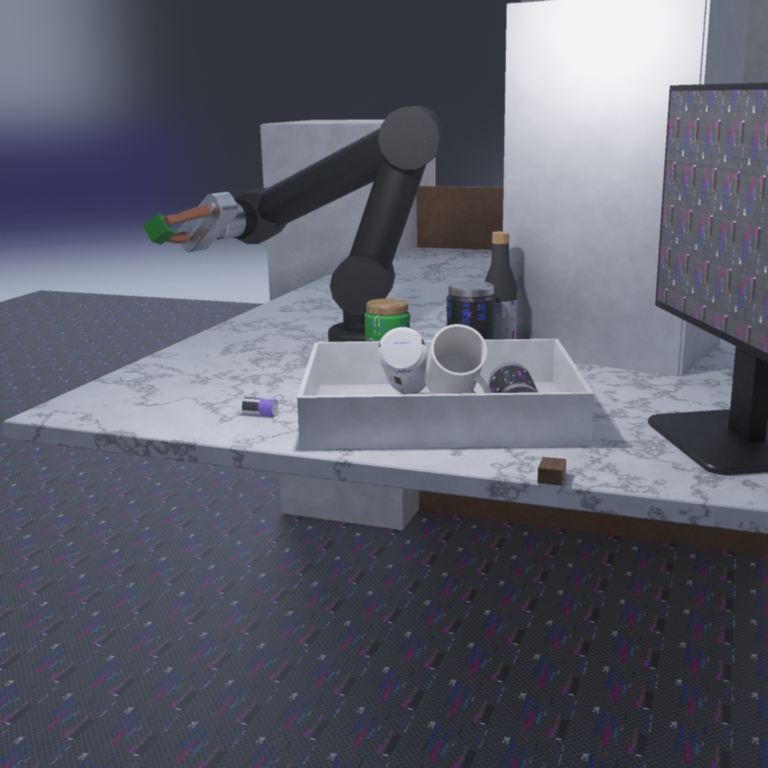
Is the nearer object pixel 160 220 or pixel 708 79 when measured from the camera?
pixel 708 79

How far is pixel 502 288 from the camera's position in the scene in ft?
5.446

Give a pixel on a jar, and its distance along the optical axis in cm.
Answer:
[404,359], 136.3 cm

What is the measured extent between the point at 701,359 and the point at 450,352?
559mm

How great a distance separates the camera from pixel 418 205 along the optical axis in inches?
117.57

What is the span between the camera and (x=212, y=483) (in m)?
3.548

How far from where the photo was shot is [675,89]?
1.412m

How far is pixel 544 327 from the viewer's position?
5.660 feet

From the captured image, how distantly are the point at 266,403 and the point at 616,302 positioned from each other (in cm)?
63.1

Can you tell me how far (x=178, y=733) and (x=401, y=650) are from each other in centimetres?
60.0

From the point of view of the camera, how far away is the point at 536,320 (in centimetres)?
173.1

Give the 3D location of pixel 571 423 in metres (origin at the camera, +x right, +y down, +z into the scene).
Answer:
(0.255, 0.054, 1.299)

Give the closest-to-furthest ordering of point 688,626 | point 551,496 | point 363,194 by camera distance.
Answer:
point 551,496
point 688,626
point 363,194

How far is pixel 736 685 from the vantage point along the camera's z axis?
90.19 inches

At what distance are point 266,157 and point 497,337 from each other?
1.492 metres

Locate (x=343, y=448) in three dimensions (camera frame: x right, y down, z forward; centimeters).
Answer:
(-5.5, 8.8, 131.3)

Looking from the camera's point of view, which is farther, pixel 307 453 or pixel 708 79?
pixel 708 79

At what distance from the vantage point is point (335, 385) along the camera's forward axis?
1589 mm

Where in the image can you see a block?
[551,471]
